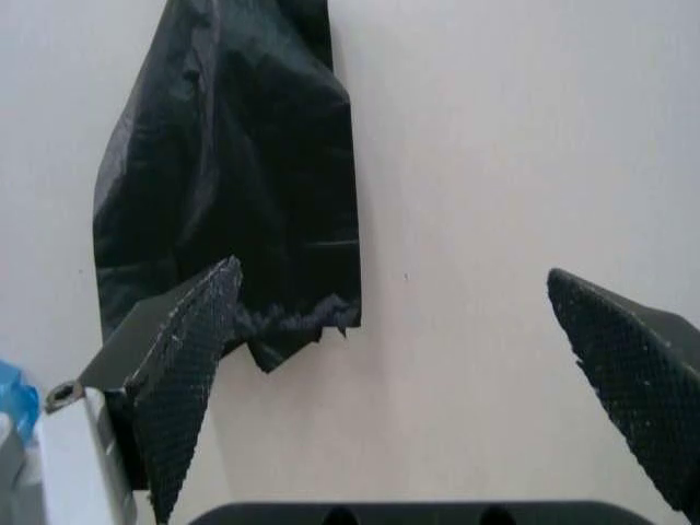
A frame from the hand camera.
Query: what is distance of the spot at pixel [225, 415] to the camera
Answer in centimetres. Digits only.
Result: 58.5
Query: which one closer to camera, the spot at pixel [442, 51] or the spot at pixel [217, 30]?
Result: spot at pixel [217, 30]
Query: How far is the spot at pixel [217, 30] away from the spot at pixel [372, 207] in centimetres? Digits only.
Result: 25.1
Query: depth of the spot at pixel [372, 207]
Answer in centimetres. Digits only.
Result: 50.4
